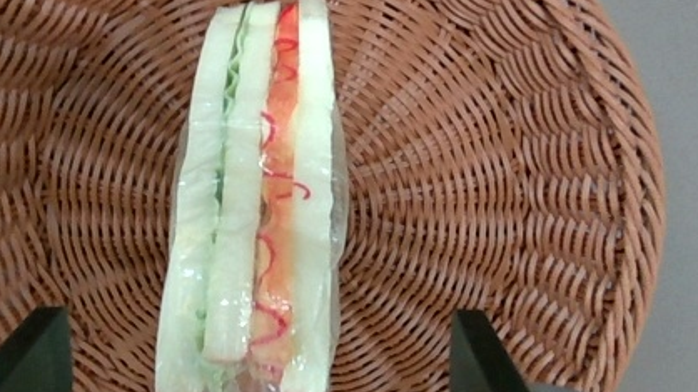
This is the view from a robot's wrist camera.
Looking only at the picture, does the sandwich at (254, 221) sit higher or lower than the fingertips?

The sandwich at (254, 221) is higher in the picture.

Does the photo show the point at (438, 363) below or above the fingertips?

In the photo, the point at (438, 363) is below the fingertips.

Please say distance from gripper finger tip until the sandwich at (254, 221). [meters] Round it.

The separation between the fingertips and the sandwich at (254, 221) measures 0.04 m.

